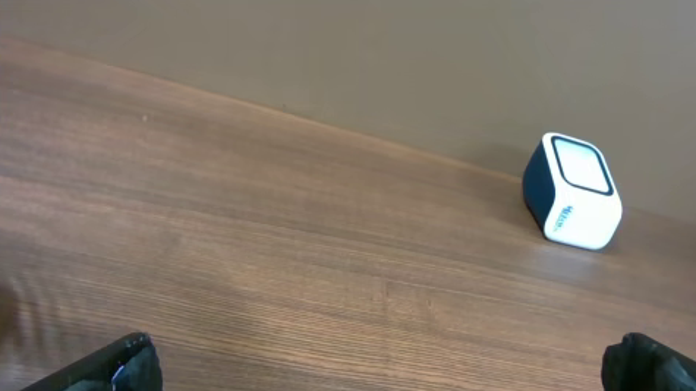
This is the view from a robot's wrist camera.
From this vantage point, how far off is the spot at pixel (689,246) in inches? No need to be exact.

Roughly 24in from the viewpoint.

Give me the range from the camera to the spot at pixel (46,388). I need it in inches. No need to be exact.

Roughly 3in from the viewpoint.

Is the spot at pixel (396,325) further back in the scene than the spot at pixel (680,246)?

No.

